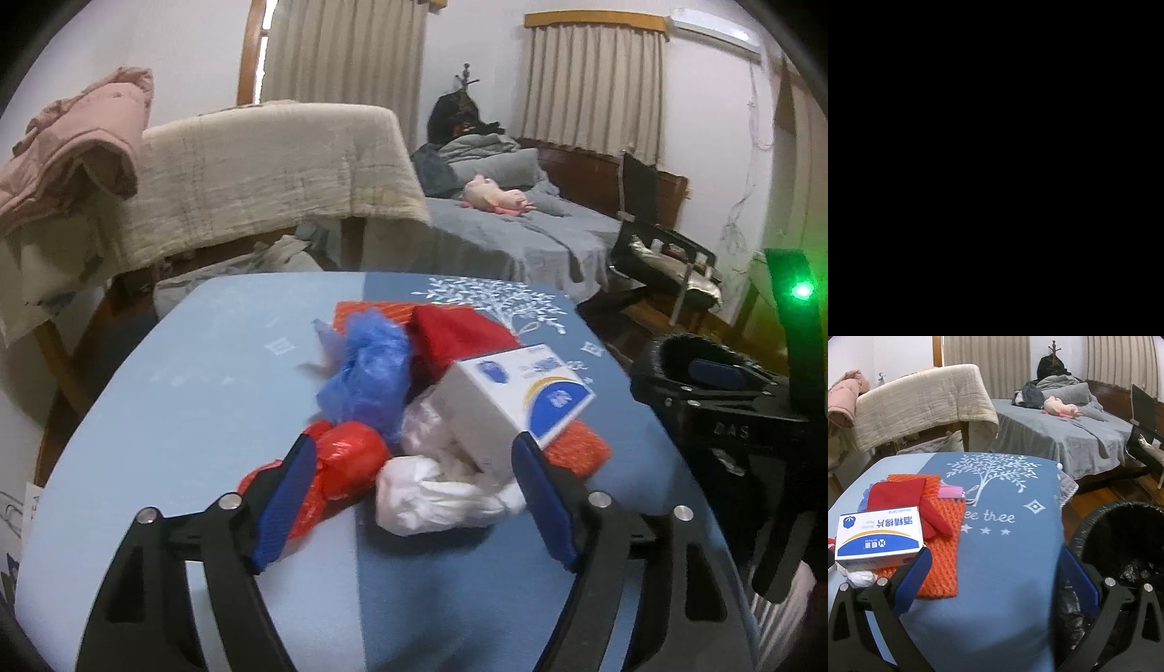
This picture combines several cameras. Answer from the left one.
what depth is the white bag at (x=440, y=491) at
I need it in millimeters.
Roughly 138 mm
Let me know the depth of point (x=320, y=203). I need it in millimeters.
Roughly 604 mm
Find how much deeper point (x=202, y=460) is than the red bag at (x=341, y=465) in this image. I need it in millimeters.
Roughly 30 mm
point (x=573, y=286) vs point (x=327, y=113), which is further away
Point (x=573, y=286)
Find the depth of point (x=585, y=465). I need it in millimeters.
Roughly 182 mm
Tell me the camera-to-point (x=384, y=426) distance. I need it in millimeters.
Roughly 192 mm
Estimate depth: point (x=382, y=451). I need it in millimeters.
Roughly 171 mm
